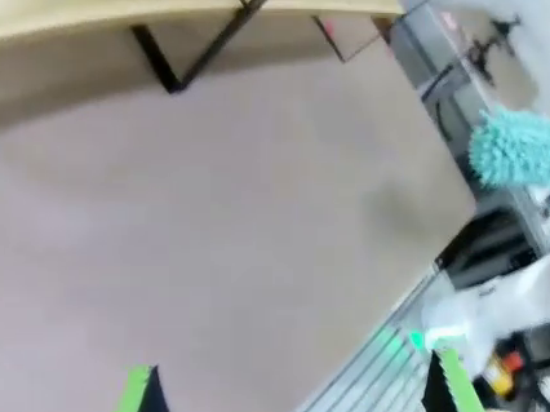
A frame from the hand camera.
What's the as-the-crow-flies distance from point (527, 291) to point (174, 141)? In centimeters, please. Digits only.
67.0
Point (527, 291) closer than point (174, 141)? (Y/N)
N
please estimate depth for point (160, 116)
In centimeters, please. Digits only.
54.7
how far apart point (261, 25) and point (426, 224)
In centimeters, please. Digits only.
45.9
